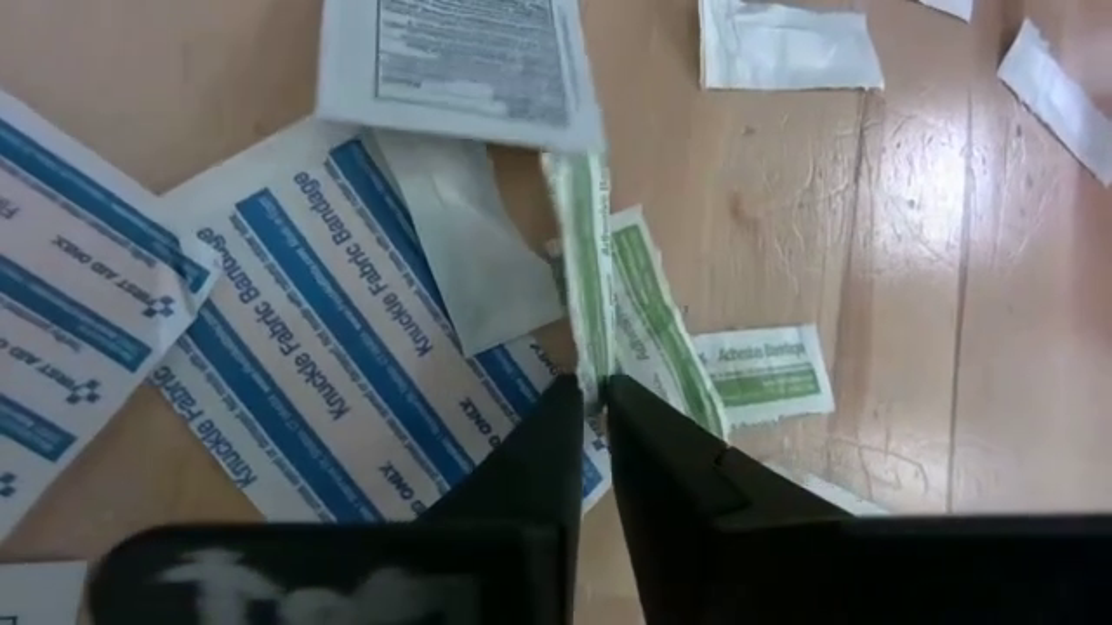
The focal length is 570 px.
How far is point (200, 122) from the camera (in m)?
0.094
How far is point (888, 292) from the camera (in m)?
0.148
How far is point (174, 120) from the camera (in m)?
0.093
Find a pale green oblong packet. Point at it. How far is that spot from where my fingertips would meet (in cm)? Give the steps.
Where the fingertips would meet: at (607, 408), depth ≈ 10.9 cm
Pale green oblong packet: at (577, 174), depth ≈ 11.1 cm
Ahead = object depth - fingertip depth = 11.1 - 10.9 = 0.2 cm
Right of the fingertips ≈ -0.6 cm
Down from the fingertips ≈ -4.5 cm
Total distance = sqrt(ahead^2 + right^2 + down^2) = sqrt(0.2^2 + (-0.6)^2 + (-4.5)^2) = 4.5 cm
